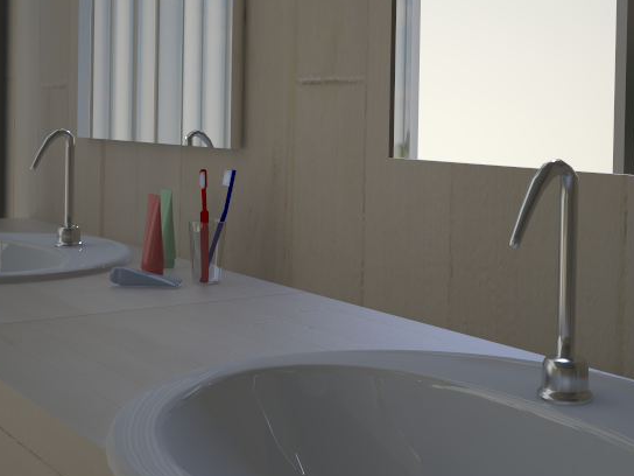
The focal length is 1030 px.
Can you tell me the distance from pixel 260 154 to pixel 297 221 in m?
0.15

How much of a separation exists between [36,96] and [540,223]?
163cm

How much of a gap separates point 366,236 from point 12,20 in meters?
1.54

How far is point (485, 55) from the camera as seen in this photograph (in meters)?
1.21

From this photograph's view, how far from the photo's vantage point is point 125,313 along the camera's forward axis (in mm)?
1373

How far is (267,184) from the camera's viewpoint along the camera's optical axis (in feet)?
5.33

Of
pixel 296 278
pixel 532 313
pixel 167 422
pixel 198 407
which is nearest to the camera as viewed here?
pixel 167 422

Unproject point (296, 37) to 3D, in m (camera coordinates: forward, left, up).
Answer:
(1.53, 0.03, 0.30)

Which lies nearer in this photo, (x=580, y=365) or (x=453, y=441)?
(x=580, y=365)

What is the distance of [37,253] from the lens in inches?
76.8

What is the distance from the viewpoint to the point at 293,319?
135cm

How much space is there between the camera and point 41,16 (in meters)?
2.42

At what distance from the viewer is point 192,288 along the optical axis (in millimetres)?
1564

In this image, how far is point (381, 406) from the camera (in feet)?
3.43

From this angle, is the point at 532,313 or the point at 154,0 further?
the point at 154,0

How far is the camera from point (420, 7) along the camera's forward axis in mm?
1303

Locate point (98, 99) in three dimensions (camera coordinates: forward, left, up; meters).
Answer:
(2.10, 0.44, 0.28)

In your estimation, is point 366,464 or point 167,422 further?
point 366,464

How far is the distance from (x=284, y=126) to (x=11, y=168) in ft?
4.21

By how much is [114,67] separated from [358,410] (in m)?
1.19

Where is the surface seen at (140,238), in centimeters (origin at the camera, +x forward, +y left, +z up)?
(202, 34, 0)

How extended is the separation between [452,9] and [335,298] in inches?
18.0

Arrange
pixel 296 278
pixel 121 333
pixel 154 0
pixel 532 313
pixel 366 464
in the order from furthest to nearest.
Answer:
pixel 154 0 → pixel 296 278 → pixel 121 333 → pixel 532 313 → pixel 366 464
